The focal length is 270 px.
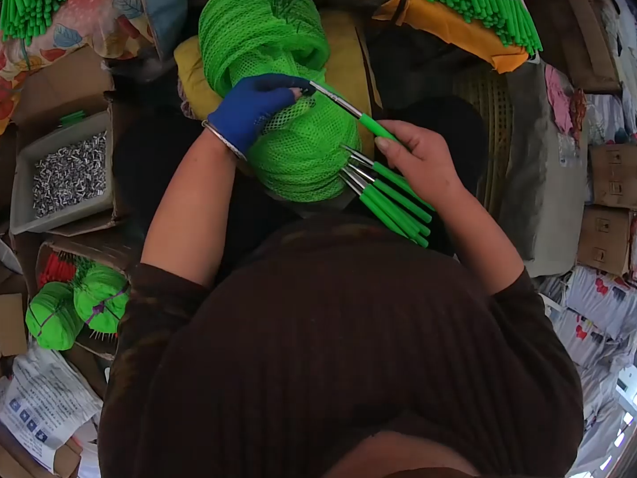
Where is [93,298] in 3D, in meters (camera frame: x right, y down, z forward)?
(-0.545, 0.149, 0.486)

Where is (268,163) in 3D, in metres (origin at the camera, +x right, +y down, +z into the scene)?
(-0.071, -0.109, 0.380)

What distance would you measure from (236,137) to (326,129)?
0.131 metres

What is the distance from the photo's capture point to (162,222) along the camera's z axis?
26.3 centimetres

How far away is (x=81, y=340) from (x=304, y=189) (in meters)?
0.891

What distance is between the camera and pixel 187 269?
25.6 cm

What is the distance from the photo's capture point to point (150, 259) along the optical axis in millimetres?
256

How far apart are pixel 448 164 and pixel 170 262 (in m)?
0.320

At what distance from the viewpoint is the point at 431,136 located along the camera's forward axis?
26.5 centimetres

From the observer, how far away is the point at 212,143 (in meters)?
0.267

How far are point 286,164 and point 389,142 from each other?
0.156m

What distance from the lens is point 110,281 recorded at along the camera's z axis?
1.740 feet

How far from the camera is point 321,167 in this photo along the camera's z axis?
1.283ft

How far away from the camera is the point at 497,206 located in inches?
24.63

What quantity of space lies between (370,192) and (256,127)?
194 mm

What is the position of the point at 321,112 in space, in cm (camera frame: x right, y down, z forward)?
(0.7, -16.5, 32.8)

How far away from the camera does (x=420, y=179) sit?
0.275 metres
